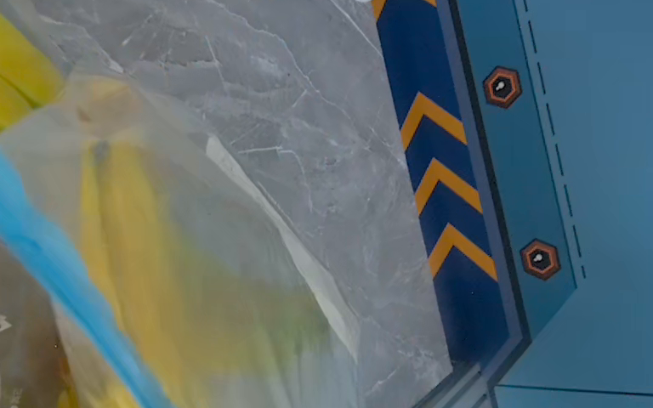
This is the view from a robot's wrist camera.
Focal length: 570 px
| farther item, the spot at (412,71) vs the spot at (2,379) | The spot at (412,71) |
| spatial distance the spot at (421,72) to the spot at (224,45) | 13in |
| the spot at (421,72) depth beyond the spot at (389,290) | 4in |
